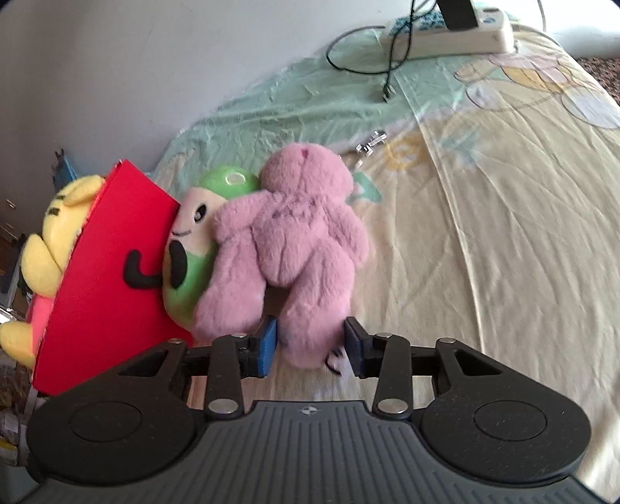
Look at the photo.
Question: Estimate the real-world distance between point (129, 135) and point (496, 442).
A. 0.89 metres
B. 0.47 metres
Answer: A

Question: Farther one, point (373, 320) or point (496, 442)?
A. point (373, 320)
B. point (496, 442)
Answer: A

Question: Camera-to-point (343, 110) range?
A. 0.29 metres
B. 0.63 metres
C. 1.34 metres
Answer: A

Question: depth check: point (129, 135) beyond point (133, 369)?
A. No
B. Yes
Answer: B

